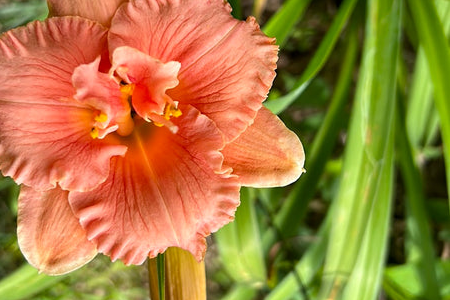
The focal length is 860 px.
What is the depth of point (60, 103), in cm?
34.7
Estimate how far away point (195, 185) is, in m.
0.348
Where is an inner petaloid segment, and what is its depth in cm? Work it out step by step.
Pixel: (127, 92)
Opposite edges: (74, 96), (177, 84)
Size in the image = sqrt((177 - 74)^2 + (96 - 84)^2) = 104 px
Real size ≈ 4.2 cm
Depth = focal length * real size / size in the image = 860 * 4.2 / 104 = 34.7 cm
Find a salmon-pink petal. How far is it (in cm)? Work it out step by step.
Pixel: (44, 105)
Opposite edges: (30, 23), (56, 183)
Size in the image = sqrt((56 - 30)^2 + (183 - 23)^2) = 162 px
Real size ≈ 6.5 cm
Depth = focal length * real size / size in the image = 860 * 6.5 / 162 = 34.5 cm
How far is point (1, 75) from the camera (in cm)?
33.8
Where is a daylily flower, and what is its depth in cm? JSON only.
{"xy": [129, 113], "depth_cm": 36.7}
